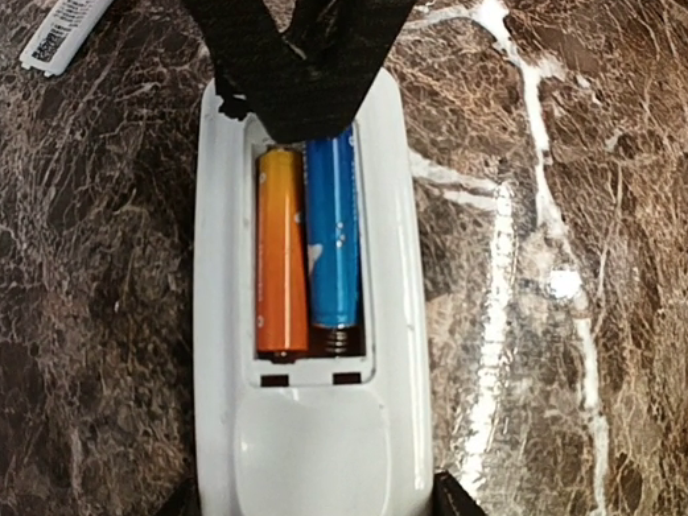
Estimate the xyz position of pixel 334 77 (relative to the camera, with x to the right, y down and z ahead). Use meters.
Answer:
(-0.001, -0.030, 0.072)

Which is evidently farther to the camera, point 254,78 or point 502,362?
point 502,362

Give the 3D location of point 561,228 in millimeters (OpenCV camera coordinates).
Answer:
(60, -8, 115)

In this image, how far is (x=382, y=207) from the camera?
0.305ft

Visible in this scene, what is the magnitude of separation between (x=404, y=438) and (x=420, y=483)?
0.034 ft

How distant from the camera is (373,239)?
0.298ft

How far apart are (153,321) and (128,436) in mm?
30

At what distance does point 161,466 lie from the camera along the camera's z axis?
0.095 metres

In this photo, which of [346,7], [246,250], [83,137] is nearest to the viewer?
[346,7]

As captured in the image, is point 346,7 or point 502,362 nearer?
point 346,7

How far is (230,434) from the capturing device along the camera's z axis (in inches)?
3.19

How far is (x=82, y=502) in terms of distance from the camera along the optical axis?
90mm

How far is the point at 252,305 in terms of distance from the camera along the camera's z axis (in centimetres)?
8.7

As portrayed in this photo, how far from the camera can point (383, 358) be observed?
0.280 feet

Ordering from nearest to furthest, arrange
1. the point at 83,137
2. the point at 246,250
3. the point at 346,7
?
the point at 346,7 → the point at 246,250 → the point at 83,137

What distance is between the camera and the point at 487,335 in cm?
10.7

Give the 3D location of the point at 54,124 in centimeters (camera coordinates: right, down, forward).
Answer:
(-8.7, -4.1, 11.4)

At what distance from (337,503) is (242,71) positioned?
7.7 cm

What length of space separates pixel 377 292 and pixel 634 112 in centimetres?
11.6

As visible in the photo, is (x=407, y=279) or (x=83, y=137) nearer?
(x=407, y=279)

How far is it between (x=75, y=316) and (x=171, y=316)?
0.088 feet

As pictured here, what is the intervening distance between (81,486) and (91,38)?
0.137 m

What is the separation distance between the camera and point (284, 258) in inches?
3.48
